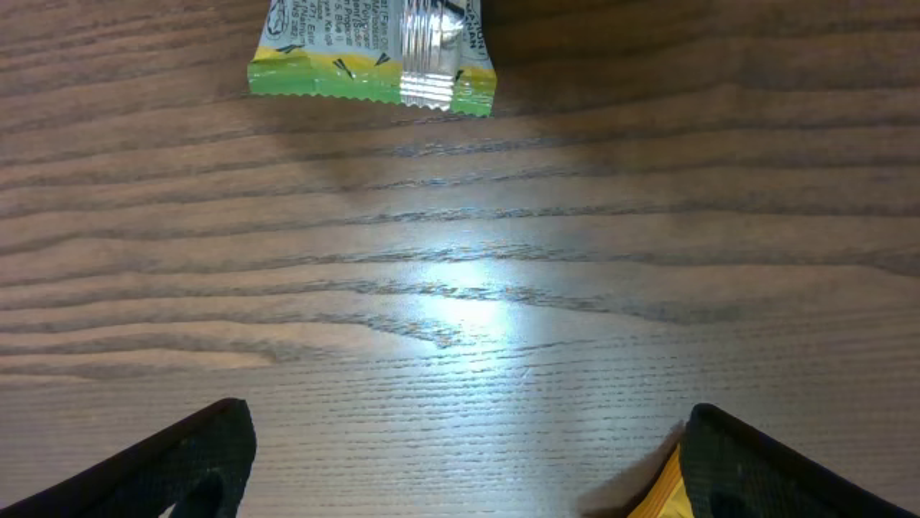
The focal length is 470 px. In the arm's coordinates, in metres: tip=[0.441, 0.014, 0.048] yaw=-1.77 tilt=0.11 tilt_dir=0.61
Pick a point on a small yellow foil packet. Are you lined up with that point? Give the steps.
Small yellow foil packet: pixel (388, 51)
Where the gripper would land: (474, 299)
Offset right in the image ≈ -0.020 m
Offset up in the image ≈ 0.072 m
Image right, in the arm's axes = (cos(yaw), sin(yaw)) = (cos(-1.77), sin(-1.77)) = (-0.198, -0.980)
Image up, in the arm's axes = (-sin(yaw), cos(yaw)) = (0.980, -0.198)
Move = offset right × image right + offset up × image up = -0.020 × (-0.198, -0.980) + 0.072 × (0.980, -0.198) = (0.075, 0.005) m
Goal = tip + move = (0.441, 0.014) + (0.075, 0.005) = (0.516, 0.019) m
Distance to move = √(0.075² + 0.005²) = 0.075 m
Lined up (within 0.02 m)? 0.075 ≥ 0.02, so no
